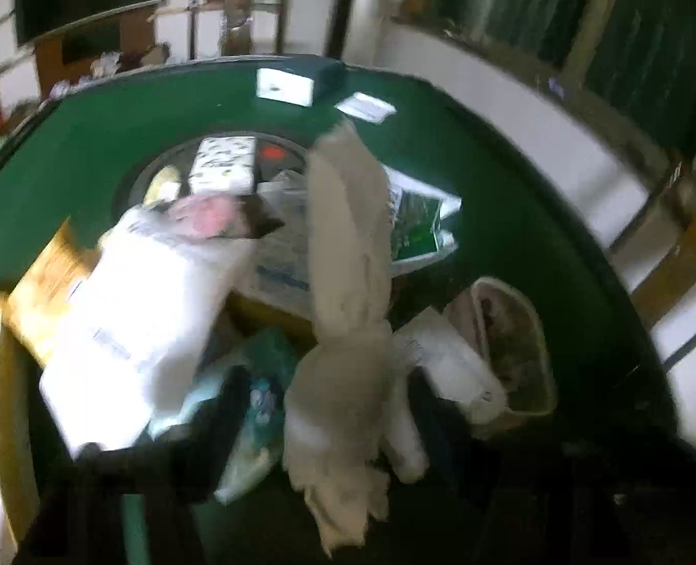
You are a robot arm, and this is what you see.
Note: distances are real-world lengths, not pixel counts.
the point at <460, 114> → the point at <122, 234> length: 59 cm
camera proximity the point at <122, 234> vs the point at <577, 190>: the point at <122, 234>
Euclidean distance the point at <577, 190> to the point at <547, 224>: 78 cm
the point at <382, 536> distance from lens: 12 cm
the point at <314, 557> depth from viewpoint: 11 cm
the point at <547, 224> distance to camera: 34 cm
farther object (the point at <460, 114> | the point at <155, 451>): the point at <460, 114>
